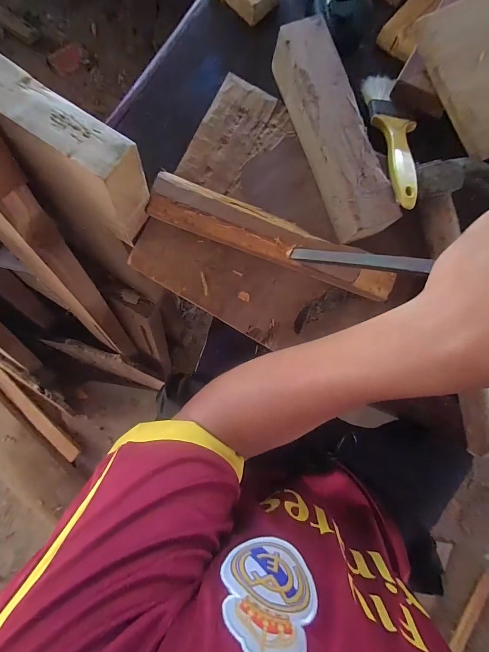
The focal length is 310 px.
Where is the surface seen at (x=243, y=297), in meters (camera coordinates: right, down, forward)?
(-0.001, -0.027, 0.300)

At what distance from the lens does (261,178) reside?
1.006 ft

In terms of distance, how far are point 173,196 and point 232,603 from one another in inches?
11.34

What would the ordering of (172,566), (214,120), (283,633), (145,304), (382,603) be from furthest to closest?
(145,304) → (214,120) → (382,603) → (172,566) → (283,633)

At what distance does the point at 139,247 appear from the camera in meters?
0.299

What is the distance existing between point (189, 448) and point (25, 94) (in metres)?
0.275

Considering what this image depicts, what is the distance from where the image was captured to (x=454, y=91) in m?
0.287

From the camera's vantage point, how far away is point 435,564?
48.1cm

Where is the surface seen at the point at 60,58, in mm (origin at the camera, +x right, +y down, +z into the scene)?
(-593, -862, 1008)

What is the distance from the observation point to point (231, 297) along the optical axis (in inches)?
11.83

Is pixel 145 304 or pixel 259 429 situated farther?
pixel 145 304

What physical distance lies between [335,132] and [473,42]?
0.515ft

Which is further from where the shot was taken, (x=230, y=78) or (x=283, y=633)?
(x=230, y=78)

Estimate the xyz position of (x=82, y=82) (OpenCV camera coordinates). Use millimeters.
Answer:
(-542, -814, 1047)

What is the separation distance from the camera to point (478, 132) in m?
0.287

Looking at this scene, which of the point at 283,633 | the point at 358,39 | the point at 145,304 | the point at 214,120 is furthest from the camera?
the point at 145,304

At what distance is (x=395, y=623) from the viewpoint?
20.9cm

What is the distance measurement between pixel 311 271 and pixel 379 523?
0.391 meters

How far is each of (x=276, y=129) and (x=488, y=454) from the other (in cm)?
37.3

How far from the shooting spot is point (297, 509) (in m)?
0.275

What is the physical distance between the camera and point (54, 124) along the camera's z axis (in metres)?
0.216

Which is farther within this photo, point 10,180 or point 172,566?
point 10,180

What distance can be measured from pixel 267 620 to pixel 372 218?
279mm
